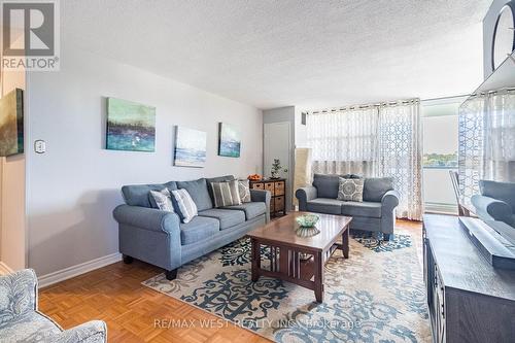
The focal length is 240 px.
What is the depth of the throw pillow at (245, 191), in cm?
376.0
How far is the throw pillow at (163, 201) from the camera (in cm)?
255.0
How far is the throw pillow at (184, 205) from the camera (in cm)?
270.1
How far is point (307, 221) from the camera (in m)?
2.44
